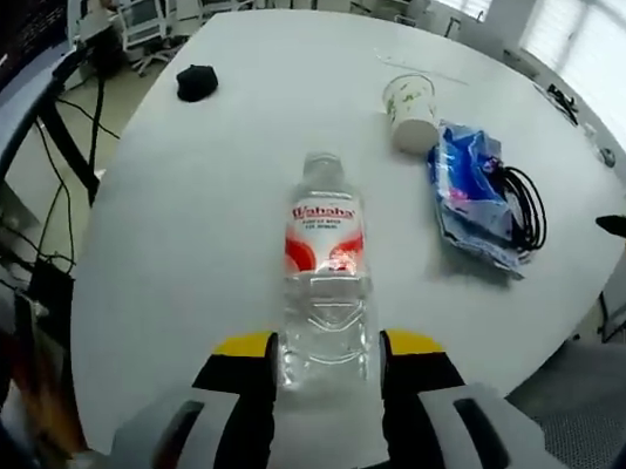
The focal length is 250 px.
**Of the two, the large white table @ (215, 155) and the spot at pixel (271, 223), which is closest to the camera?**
The spot at pixel (271, 223).

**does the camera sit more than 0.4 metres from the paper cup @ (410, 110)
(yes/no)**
No.

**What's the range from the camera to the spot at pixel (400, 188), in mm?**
About 238 millimetres.

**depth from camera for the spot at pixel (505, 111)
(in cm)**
About 41.1 centimetres.

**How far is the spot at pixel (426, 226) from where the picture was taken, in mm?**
About 219 millimetres.

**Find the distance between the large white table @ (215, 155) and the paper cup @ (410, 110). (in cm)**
About 21.3 centimetres.

